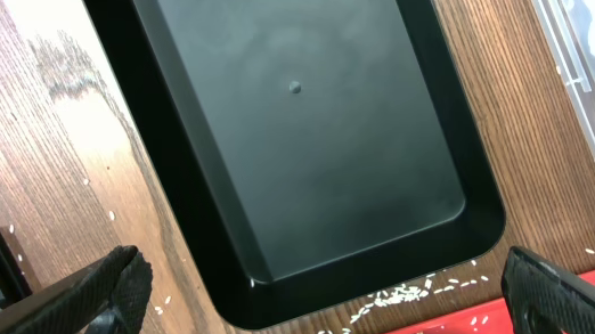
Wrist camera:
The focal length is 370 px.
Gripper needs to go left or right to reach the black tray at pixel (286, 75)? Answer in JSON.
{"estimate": "left"}

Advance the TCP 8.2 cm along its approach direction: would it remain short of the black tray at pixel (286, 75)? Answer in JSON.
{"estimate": true}

